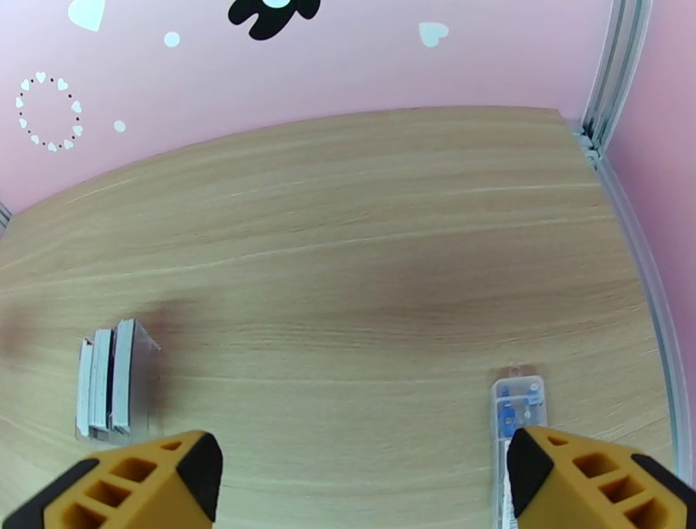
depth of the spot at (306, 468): 0.246 meters
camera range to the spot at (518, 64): 0.358 meters
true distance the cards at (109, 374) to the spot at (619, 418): 0.417 meters
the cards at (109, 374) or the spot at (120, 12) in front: the cards at (109, 374)
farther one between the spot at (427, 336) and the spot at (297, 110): the spot at (297, 110)
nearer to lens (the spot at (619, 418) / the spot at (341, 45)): the spot at (619, 418)
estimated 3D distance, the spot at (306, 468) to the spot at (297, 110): 0.402 meters
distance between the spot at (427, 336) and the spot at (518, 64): 0.343 meters
